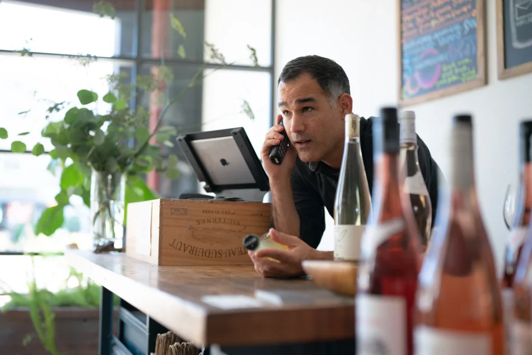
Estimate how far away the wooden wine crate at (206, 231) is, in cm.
145.5
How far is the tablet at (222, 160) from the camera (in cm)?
182.7
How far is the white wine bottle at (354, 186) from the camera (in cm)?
94.7
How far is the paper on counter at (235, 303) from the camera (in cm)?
69.7
